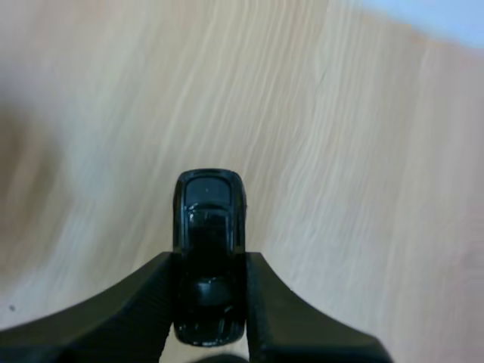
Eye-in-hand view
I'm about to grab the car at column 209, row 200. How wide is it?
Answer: Maybe 27 millimeters.
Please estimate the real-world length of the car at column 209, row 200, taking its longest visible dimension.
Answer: 67 millimeters.
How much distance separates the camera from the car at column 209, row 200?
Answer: Looks like 113 millimeters.
